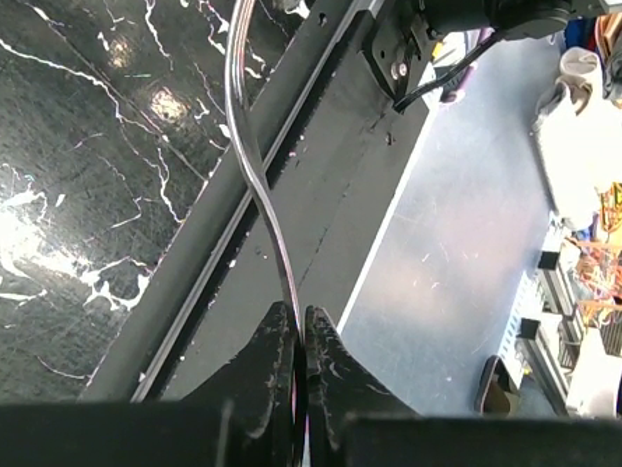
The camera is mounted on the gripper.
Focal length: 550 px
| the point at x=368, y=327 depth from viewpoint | 17.8 inches |
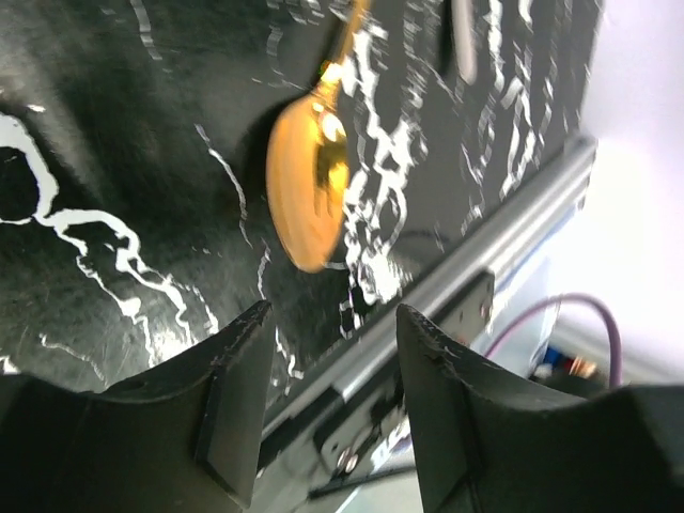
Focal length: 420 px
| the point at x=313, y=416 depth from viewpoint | 10.3 inches |
